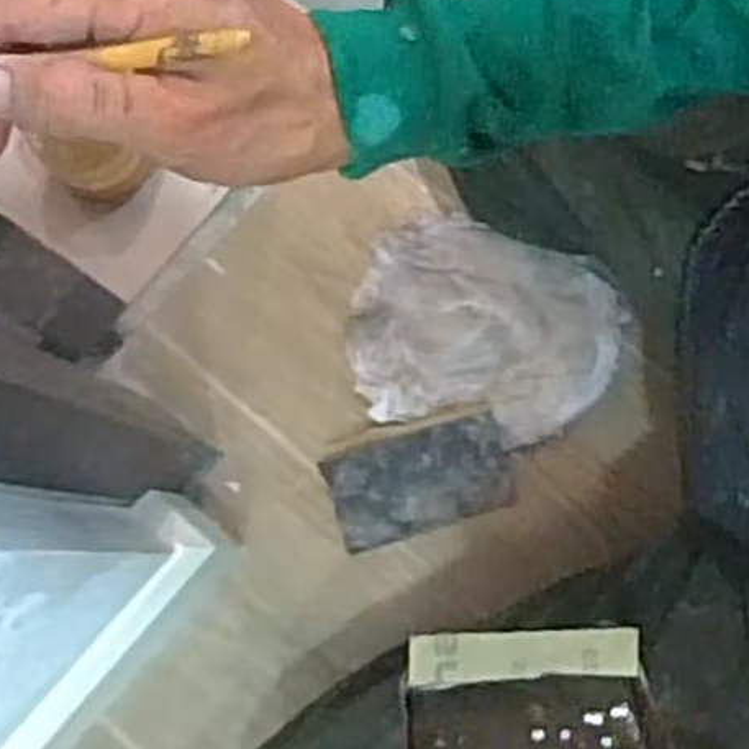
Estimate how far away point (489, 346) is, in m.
0.77
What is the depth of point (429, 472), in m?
0.75
